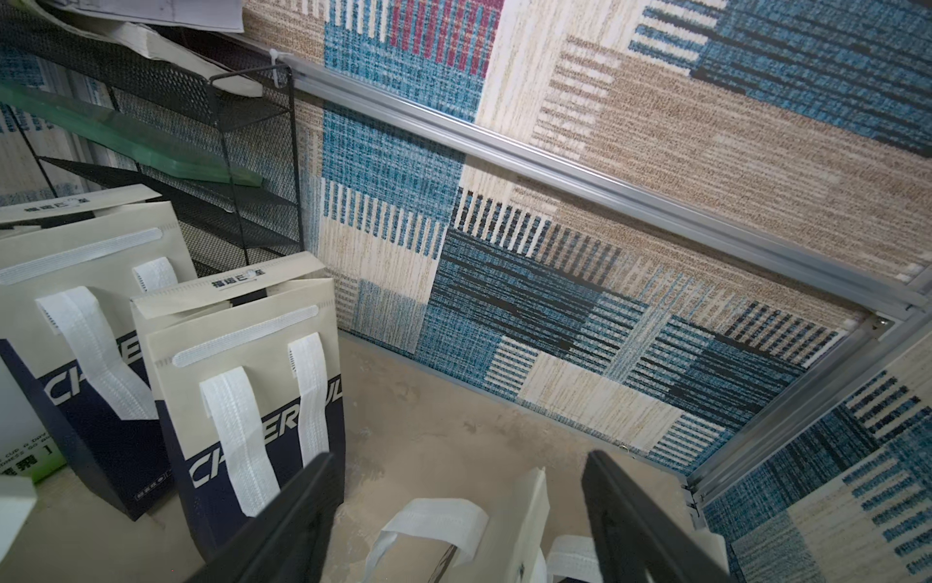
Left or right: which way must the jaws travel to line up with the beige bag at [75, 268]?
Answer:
left
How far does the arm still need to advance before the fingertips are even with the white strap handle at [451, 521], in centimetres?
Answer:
6.3
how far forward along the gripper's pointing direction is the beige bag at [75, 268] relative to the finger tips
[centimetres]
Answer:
15.7
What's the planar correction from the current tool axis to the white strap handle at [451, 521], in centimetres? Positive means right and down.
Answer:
-0.7, 13.0
